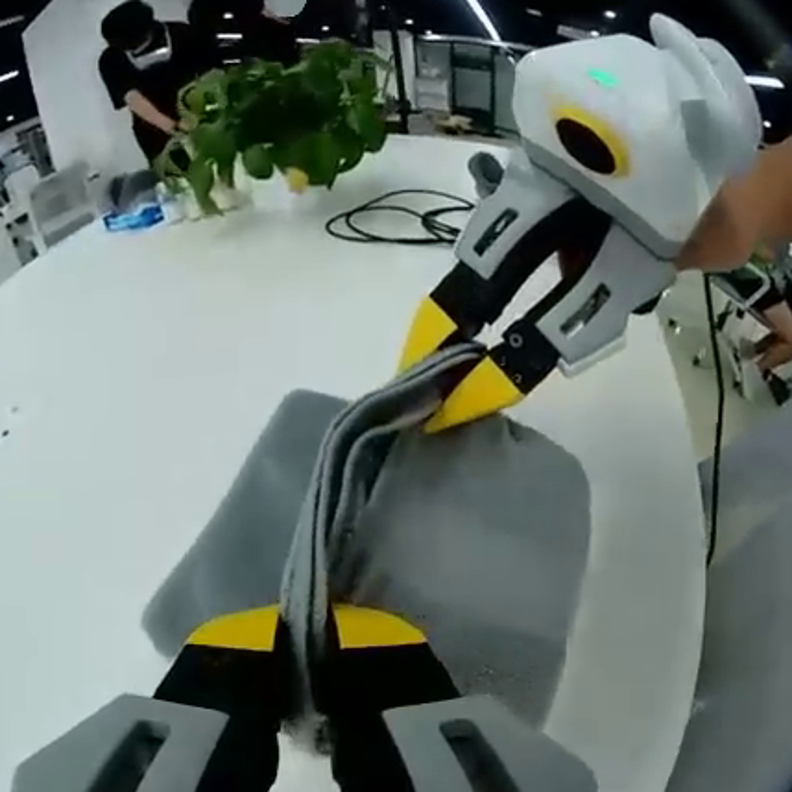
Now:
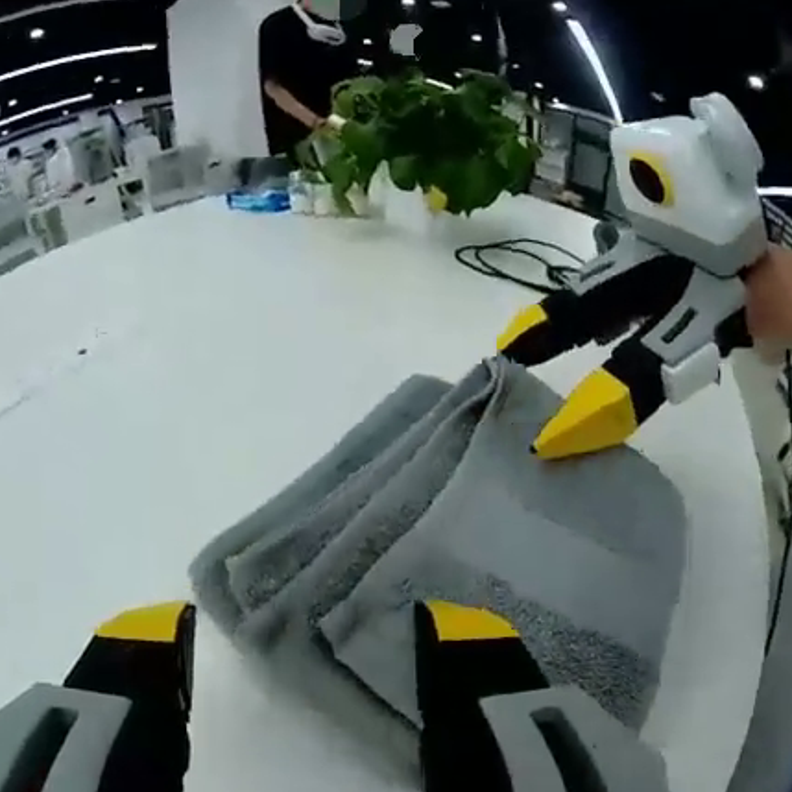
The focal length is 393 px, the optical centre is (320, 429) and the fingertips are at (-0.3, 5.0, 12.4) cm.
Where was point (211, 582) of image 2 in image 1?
[156, 625]
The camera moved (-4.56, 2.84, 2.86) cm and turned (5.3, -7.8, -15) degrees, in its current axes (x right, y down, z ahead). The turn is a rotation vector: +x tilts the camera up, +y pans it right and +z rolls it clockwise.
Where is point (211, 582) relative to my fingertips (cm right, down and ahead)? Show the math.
Match in image 1: (156, 625)
Lens distortion: too large to triangulate
Estimated depth ≈ 15.2 cm
Right of the camera ≈ -4.6 cm
Down from the camera ≈ 6.5 cm
Offset = (right, down, depth) − fingertips = (-4.6, 6.5, 15.2) − (-0.3, 5.0, 12.4) = (-4.3, 1.5, 2.8) cm
Between the fingers? no
